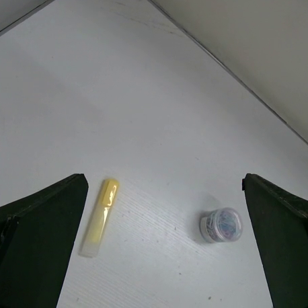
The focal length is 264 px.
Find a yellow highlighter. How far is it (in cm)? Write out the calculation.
Position in the image: (99, 217)
Edges: (86, 256), (112, 179)
Size in pixels = sqrt((112 - 86)^2 + (256 - 179)^2) = 81 px
True size ≈ 11.8 cm
Distance from the camera = focal length * true size / size in pixels = 264 * 11.8 / 81 = 38.5 cm
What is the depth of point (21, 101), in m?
0.401
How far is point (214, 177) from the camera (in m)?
0.539
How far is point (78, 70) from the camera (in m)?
0.465
